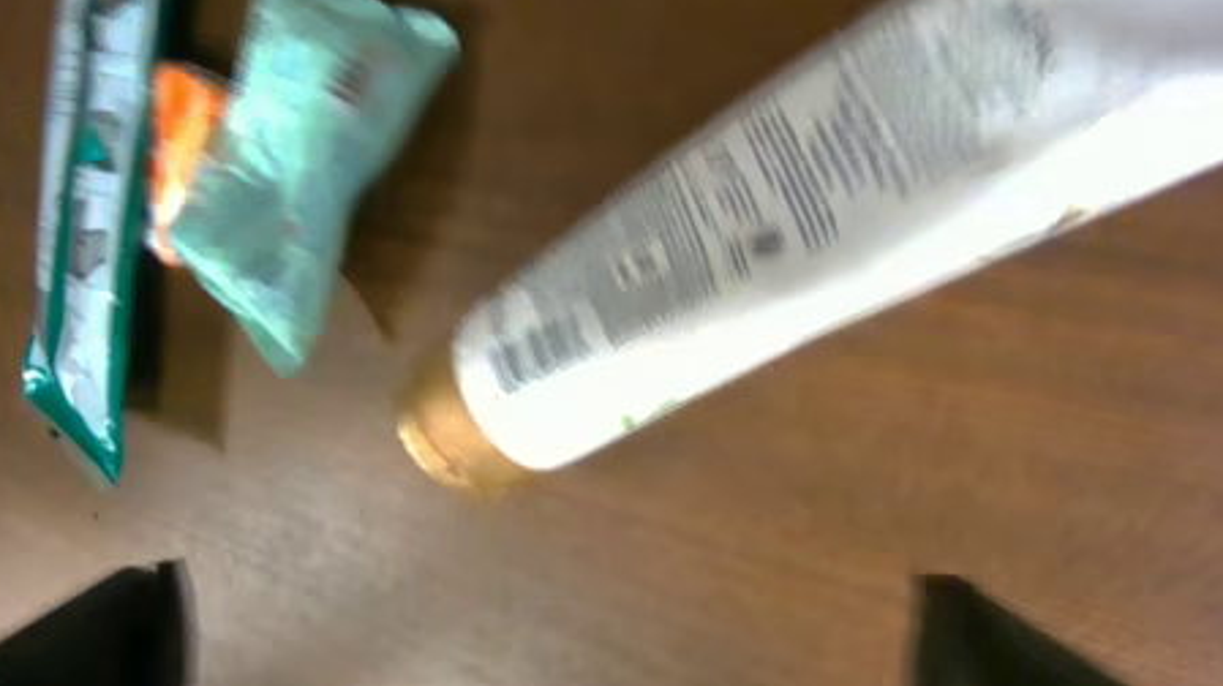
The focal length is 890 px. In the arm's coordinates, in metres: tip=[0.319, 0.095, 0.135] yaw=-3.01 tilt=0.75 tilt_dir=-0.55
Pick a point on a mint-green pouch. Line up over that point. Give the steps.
Mint-green pouch: at (350, 55)
Where the gripper would land: (884, 455)
Error right in the picture ~ -0.163 m
Error up in the picture ~ 0.118 m
Picture right, in the arm's axes = (cos(yaw), sin(yaw)) = (cos(-3.01), sin(-3.01)) = (-0.991, -0.131)
Picture up, in the arm's axes = (-sin(yaw), cos(yaw)) = (0.131, -0.991)
Move = error right * picture right + error up * picture up = -0.163 * (-0.991, -0.131) + 0.118 * (0.131, -0.991) = (0.177, -0.096) m
Target = tip + move = (0.319, 0.095) + (0.177, -0.096) = (0.496, -0.001) m
Length of the move = sqrt(0.177**2 + (-0.096)**2) = 0.201 m
Lined up already (within 0.02 m)? 0.201 >= 0.02, so no
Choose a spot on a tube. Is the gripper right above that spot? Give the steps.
Tube: at (1161, 28)
Where the gripper would land: (884, 455)
Error right in the picture ~ 0.055 m
Error up in the picture ~ 0.083 m
Picture right, in the arm's axes = (cos(yaw), sin(yaw)) = (cos(-3.01), sin(-3.01)) = (-0.991, -0.131)
Picture up, in the arm's axes = (-sin(yaw), cos(yaw)) = (0.131, -0.991)
Move = error right * picture right + error up * picture up = 0.055 * (-0.991, -0.131) + 0.083 * (0.131, -0.991) = (-0.044, -0.089) m
Target = tip + move = (0.319, 0.095) + (-0.044, -0.089) = (0.275, 0.006) m
Length of the move = sqrt((-0.044)**2 + (-0.089)**2) = 0.099 m
Lined up (within 0.02 m)? 0.099 >= 0.02, so no
